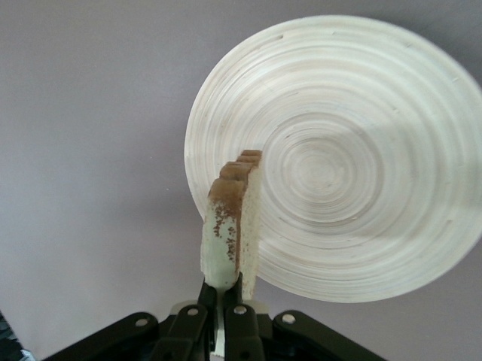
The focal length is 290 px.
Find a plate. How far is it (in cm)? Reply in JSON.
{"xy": [362, 116], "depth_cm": 27.3}
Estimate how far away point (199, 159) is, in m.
0.35
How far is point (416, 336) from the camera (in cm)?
36.0
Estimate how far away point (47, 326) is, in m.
0.74
